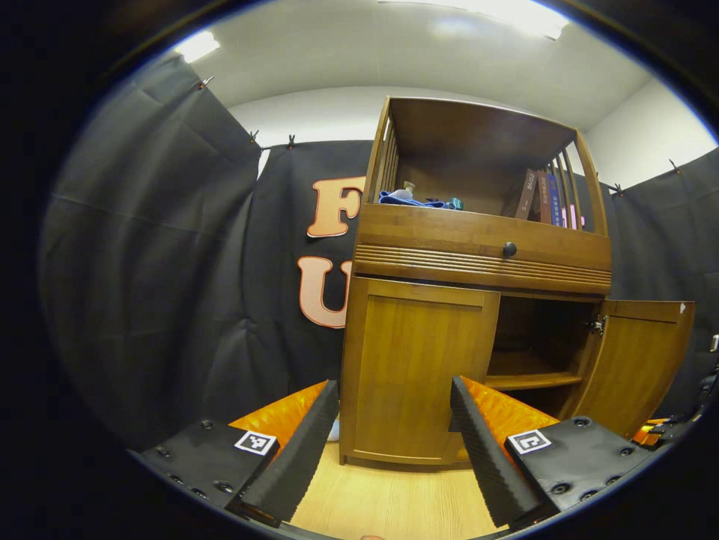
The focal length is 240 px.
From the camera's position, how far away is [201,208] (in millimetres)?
754

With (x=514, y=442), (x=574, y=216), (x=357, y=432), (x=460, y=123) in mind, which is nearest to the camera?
(x=514, y=442)

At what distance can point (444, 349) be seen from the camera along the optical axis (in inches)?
15.92

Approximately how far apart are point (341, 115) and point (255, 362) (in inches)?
63.31

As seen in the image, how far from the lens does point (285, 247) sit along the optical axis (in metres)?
1.052

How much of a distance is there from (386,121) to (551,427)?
719 mm

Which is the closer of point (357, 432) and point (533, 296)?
point (533, 296)

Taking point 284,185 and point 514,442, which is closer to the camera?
point 514,442

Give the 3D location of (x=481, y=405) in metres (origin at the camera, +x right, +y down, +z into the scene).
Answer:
(0.062, 0.083, 0.097)

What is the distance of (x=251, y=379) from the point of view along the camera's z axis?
928 millimetres

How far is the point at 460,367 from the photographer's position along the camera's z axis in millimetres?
394

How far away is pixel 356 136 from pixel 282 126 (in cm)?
52.7

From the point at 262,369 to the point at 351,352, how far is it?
2.586ft

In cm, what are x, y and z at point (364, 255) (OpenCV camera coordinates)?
(0.9, -3.1, 44.5)

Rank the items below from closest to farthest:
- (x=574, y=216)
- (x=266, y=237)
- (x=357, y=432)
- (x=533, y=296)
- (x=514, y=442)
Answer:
1. (x=514, y=442)
2. (x=533, y=296)
3. (x=357, y=432)
4. (x=574, y=216)
5. (x=266, y=237)

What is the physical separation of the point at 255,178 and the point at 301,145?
1.072 ft

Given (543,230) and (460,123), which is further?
(460,123)

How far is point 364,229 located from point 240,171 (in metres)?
0.878

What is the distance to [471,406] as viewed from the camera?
0.318 ft

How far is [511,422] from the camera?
0.240 ft

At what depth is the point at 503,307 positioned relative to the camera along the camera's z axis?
65.9cm

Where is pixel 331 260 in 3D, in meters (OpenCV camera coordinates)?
(-0.117, -0.044, 0.985)

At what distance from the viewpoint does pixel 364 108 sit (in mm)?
1187
